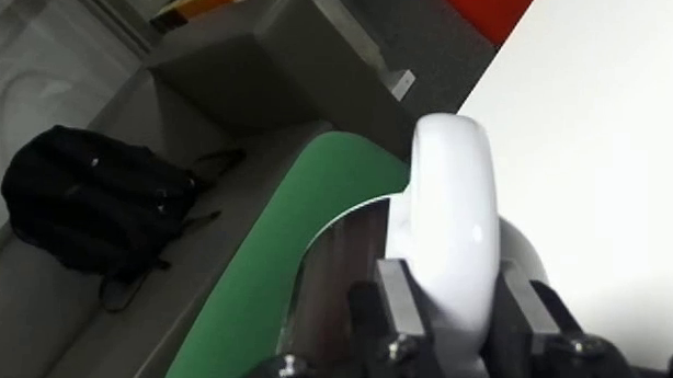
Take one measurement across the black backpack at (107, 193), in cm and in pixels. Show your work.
True size ≈ 35.3 cm
Endpoints: (56, 258), (145, 148)
Size in pixels = sqrt((145 - 56)^2 + (258 - 148)^2) = 141 px
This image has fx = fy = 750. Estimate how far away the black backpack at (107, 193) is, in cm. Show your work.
Depth = focal length * true size / size in pixels = 750 * 35.3 / 141 = 187.8 cm
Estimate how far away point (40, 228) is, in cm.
183.6
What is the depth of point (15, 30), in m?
2.457
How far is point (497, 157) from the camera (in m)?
0.550
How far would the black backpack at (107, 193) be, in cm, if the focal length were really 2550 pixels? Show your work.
Depth = focal length * true size / size in pixels = 2550 * 35.3 / 141 = 638.4 cm
